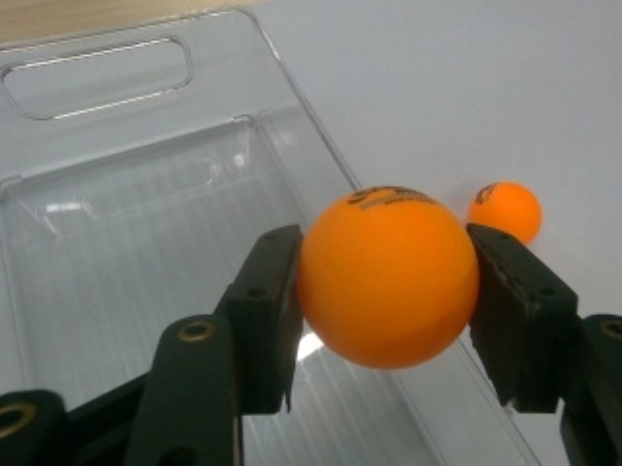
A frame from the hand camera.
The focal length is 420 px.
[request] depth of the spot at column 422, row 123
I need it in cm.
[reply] Looks like 28.9 cm.
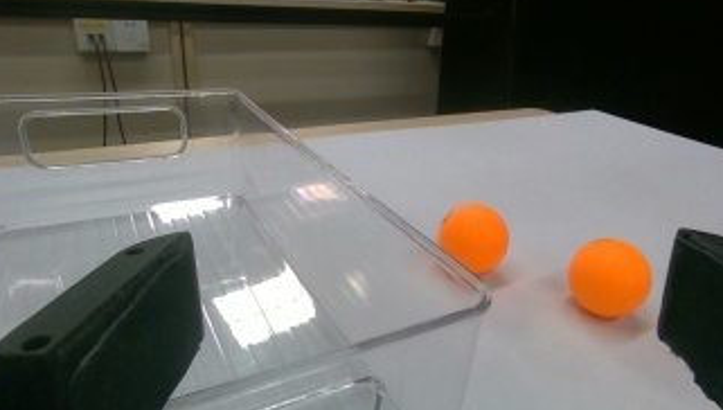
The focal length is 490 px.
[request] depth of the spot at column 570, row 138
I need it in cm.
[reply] Looks like 54.8 cm.
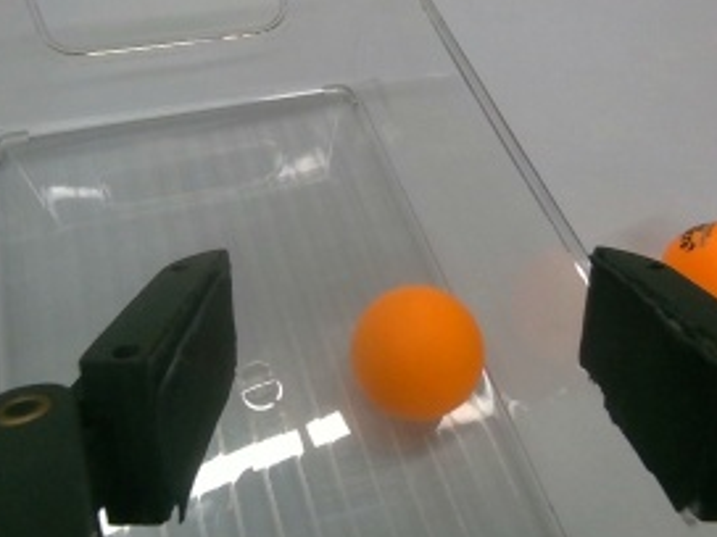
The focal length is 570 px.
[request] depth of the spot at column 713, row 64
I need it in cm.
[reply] Looks like 30.6 cm.
